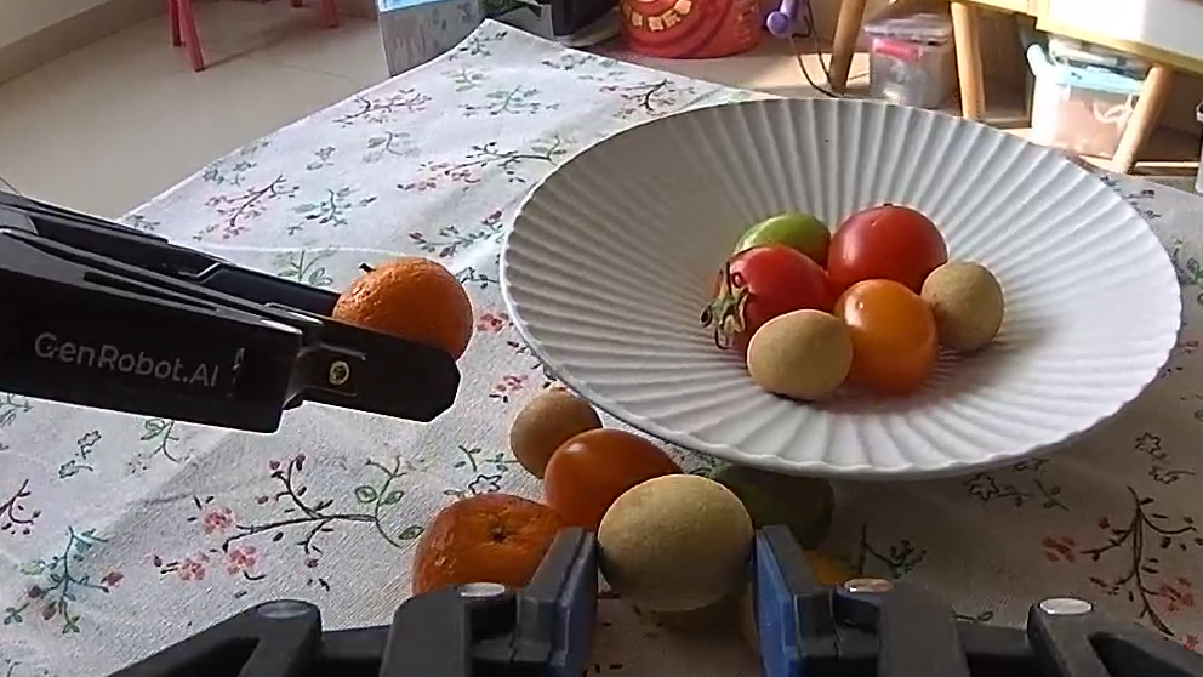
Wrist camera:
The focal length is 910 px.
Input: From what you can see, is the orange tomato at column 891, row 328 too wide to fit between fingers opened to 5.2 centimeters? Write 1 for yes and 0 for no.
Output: 0
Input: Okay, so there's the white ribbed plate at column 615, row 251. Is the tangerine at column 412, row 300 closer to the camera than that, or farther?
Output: Closer.
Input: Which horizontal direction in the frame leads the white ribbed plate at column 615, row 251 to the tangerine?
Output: Left.
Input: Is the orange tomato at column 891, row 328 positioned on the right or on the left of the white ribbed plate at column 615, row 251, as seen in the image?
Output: Right.
